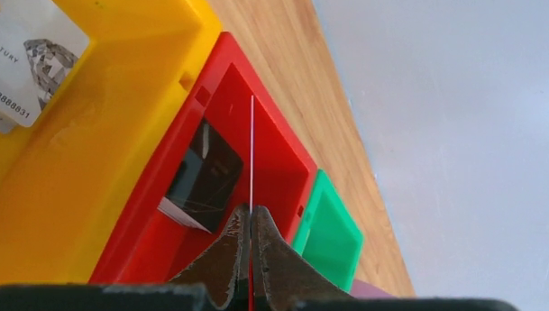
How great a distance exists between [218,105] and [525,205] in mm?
489

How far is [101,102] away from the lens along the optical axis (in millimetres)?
167

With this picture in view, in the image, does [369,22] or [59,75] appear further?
[369,22]

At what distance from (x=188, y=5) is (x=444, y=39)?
30.1cm

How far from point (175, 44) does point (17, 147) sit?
87 millimetres

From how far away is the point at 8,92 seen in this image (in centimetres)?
15.8

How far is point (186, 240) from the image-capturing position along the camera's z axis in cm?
26.0

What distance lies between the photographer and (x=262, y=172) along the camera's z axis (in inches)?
10.29

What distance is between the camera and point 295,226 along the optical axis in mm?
242

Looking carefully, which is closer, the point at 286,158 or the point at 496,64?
the point at 286,158

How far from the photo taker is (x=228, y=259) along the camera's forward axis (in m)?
0.091

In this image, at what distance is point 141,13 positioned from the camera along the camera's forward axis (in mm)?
170

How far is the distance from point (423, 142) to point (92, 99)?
0.430 meters

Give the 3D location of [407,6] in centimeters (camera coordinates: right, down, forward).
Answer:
(12.2, -13.7, 36.9)

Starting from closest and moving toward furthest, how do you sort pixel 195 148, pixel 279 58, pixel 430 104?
pixel 195 148, pixel 279 58, pixel 430 104

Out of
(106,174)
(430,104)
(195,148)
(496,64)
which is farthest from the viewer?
(430,104)

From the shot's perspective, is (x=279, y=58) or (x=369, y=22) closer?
(x=279, y=58)

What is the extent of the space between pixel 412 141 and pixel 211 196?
352mm

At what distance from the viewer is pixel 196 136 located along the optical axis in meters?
0.223

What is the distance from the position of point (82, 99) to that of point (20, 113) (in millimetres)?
26

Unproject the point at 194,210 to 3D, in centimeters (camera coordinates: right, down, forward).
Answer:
(-4.7, 3.2, 22.4)

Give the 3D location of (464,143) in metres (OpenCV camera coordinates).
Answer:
(0.228, -0.014, 0.479)

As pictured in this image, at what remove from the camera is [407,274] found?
83.3cm
